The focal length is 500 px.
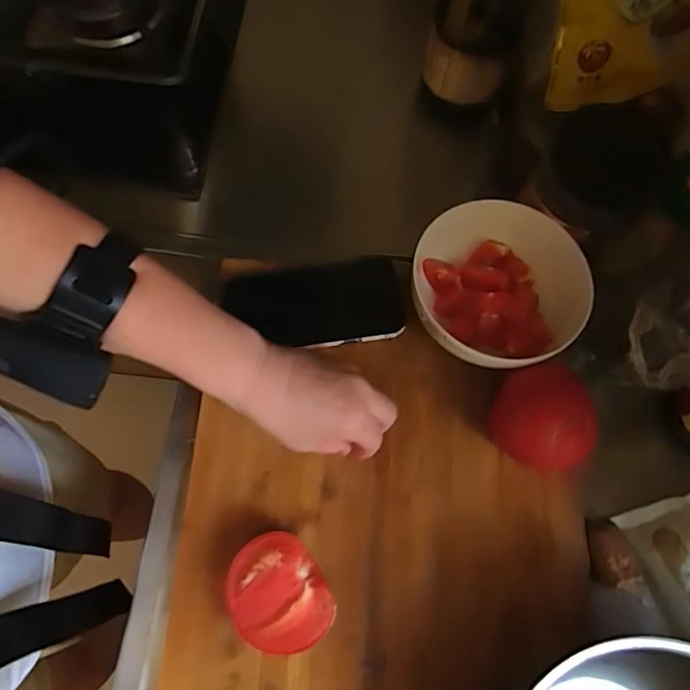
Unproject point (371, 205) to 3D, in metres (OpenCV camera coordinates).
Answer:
(0.037, -0.197, 0.703)

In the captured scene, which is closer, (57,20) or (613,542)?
(613,542)

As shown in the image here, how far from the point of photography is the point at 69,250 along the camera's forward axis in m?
0.294

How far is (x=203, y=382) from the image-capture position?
0.333 m

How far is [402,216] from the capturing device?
2.279 feet

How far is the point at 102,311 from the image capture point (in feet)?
0.986

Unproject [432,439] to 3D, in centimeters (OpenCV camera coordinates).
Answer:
(7.6, 8.2, 43.2)

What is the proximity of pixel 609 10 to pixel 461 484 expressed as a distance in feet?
1.314

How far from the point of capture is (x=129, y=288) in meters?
0.308

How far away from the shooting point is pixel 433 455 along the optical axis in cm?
42.7

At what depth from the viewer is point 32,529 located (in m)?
0.363

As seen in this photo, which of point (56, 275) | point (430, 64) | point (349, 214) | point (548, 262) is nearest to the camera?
point (56, 275)

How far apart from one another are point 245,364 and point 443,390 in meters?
0.189

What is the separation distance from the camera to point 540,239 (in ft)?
1.471

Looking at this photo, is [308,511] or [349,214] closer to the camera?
[308,511]

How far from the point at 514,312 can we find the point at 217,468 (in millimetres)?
288

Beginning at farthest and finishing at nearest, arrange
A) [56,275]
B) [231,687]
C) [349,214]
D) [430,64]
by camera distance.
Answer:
[349,214] > [430,64] > [231,687] > [56,275]

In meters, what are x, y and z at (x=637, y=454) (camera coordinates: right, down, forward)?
(0.293, 0.110, 0.501)

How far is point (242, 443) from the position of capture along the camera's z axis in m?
0.420

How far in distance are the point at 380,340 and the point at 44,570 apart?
36.3 centimetres

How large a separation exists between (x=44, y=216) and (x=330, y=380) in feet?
0.661

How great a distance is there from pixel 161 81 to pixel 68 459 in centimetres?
43.7
